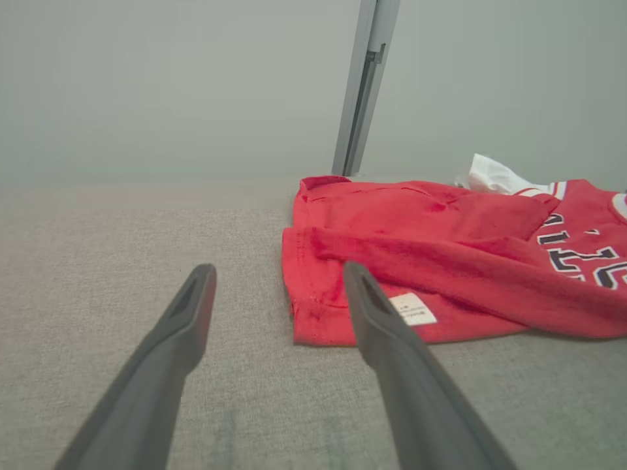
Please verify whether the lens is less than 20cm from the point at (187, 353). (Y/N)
Y

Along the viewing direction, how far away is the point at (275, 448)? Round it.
About 14cm

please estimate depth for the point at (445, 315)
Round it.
About 20cm

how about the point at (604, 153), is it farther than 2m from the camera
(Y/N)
N

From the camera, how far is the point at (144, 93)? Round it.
About 51cm

